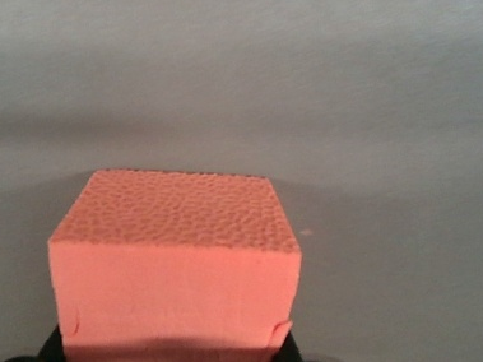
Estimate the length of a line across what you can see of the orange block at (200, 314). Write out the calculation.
Real span ≈ 5.4 cm
Edges: (57, 314), (288, 314)
Span in pixels = 288 − 57 = 231 px
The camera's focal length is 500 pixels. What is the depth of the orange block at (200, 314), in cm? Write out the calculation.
Depth = focal length × real span ÷ span in pixels = 500 × 5.4 ÷ 231 = 11.7 cm
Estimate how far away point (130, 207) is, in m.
0.132
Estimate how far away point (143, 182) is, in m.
0.152
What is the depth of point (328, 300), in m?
0.180
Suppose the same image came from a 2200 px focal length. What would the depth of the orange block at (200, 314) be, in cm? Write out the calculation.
Depth = focal length × real span ÷ span in pixels = 2200 × 5.4 ÷ 231 = 51.4 cm
